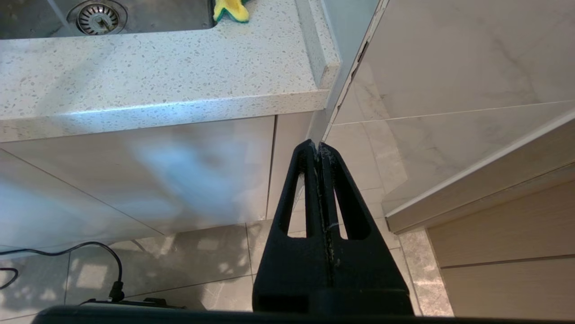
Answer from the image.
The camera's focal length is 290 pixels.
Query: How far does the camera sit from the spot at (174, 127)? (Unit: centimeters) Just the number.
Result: 35.6
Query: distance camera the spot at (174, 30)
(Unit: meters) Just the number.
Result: 0.330
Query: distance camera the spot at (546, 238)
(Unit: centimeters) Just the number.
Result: 67.8
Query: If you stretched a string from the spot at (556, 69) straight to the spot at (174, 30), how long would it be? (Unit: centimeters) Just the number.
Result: 43.0
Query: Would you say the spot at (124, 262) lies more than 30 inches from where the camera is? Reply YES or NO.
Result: YES
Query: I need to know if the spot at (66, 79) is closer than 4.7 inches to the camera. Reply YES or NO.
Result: NO
